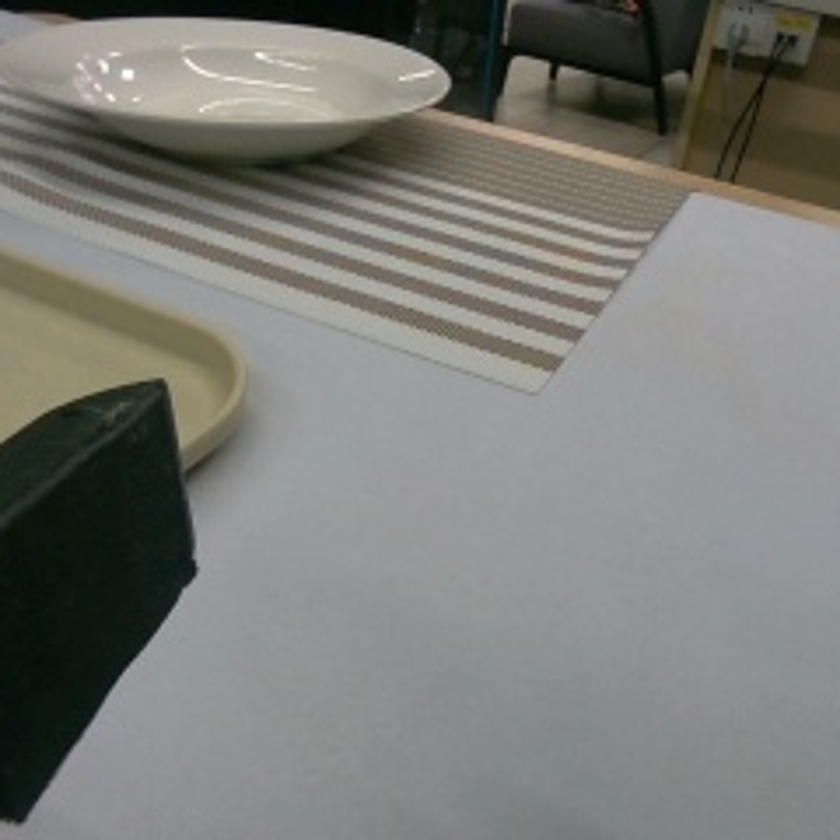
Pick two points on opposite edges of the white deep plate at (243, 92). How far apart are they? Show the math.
Physical size ≈ 18.4 cm
Edges: (0, 76), (433, 103)
Apparent size = √((433 - 0)² + (103 - 76)²) = 434 px
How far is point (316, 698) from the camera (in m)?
0.145
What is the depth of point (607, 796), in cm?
13.5
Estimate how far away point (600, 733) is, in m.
0.145
